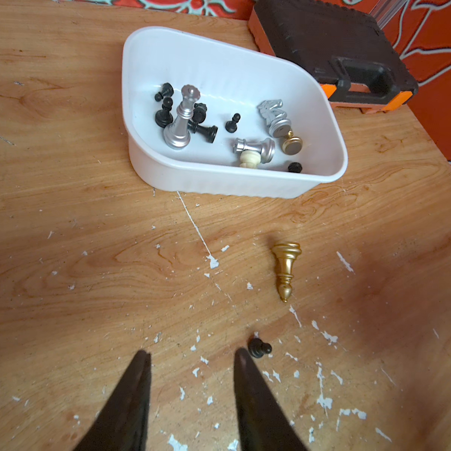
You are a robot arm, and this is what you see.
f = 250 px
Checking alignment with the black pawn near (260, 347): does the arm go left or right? right
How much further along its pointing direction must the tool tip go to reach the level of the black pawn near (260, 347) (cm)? 9.0
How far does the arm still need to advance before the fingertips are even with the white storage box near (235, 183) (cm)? 17.5
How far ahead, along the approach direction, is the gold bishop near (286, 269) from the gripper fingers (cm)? 14.8
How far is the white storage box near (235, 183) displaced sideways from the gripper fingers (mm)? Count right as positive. 44
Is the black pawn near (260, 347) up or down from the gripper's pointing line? down
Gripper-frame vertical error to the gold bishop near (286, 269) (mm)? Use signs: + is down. 74
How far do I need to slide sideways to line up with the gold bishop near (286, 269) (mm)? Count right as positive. 99
